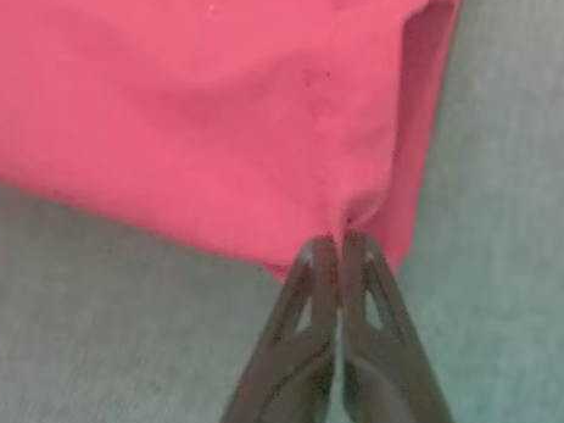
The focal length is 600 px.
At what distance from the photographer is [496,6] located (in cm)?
17.8

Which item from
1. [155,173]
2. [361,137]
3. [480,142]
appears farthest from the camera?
[480,142]

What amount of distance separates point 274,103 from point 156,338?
0.069 m

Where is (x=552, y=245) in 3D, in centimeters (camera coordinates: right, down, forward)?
(7.1, 0.9, 15.3)

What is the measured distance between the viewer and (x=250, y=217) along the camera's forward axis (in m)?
0.131

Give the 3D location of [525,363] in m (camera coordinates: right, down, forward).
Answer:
(0.061, 0.038, 0.146)

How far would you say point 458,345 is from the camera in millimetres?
149

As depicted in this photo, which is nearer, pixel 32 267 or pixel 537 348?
pixel 537 348

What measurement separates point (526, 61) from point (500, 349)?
8.4 cm

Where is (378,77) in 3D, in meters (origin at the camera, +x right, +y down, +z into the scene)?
(0.021, -0.029, 0.129)

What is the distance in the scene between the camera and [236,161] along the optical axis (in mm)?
138

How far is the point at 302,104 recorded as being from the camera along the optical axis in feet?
0.444

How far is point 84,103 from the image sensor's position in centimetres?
15.5

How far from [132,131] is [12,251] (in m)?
0.054

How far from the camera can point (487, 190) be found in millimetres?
159

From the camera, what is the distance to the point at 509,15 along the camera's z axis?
0.580 ft

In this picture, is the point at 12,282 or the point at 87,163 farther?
the point at 12,282

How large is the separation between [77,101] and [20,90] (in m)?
0.017

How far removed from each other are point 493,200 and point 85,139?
0.349 feet

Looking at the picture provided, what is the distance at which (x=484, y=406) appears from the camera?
0.144 meters

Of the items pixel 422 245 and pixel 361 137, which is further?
pixel 422 245

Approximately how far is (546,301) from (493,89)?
0.204ft

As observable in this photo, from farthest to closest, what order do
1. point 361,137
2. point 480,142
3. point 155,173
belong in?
point 480,142
point 155,173
point 361,137
